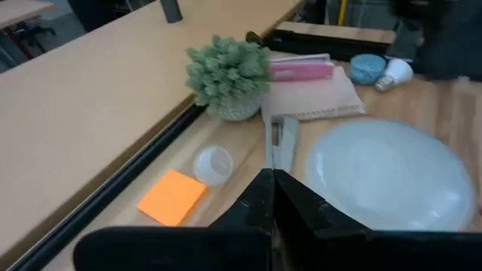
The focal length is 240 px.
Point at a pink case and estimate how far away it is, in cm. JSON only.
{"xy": [297, 71], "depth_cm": 49.2}
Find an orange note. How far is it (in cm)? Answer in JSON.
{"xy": [168, 202], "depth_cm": 34.5}
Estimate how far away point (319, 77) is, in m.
0.492
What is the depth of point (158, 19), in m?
0.968
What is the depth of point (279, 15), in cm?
81.8
